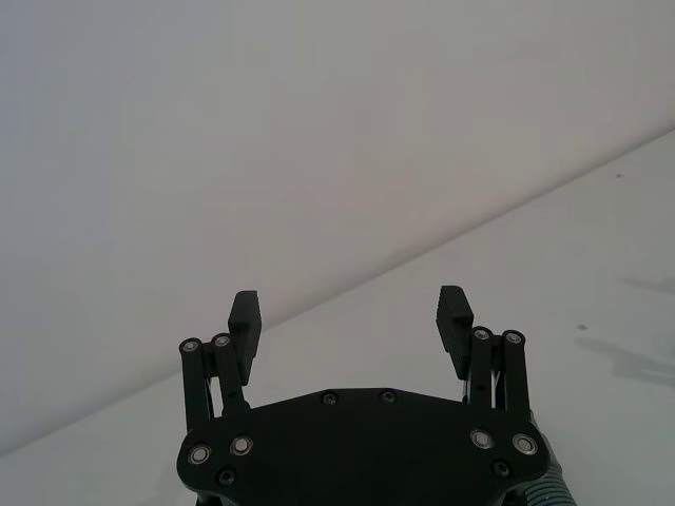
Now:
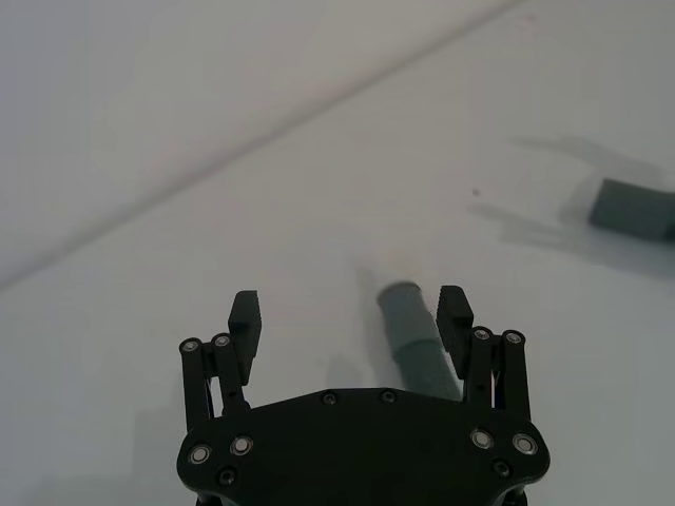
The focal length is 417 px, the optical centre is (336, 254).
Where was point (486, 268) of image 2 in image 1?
[602, 400]
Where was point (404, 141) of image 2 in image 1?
[506, 279]
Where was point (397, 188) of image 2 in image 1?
[502, 320]
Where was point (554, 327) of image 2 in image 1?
out of view
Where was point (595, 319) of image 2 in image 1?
out of view
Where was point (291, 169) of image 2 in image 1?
[401, 300]
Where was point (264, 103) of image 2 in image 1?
[377, 244]
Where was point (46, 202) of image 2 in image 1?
[200, 317]
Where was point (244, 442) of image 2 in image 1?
on the gripper
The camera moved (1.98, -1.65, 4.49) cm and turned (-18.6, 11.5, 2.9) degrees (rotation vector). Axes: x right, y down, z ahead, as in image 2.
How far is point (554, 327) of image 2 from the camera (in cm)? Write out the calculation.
Match in image 1: out of view, so can't triangulate
Depth by eye ≈ 23.7 cm
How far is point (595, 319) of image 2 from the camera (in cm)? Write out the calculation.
Match in image 1: out of view, so can't triangulate
Depth by eye ≈ 23.5 cm
